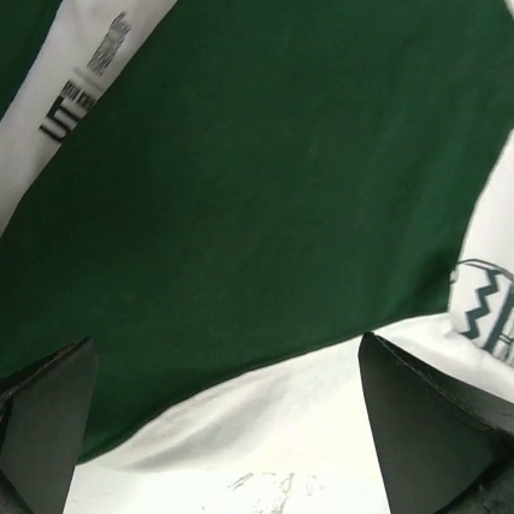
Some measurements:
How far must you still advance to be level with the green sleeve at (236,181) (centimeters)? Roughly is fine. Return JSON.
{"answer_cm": 8}
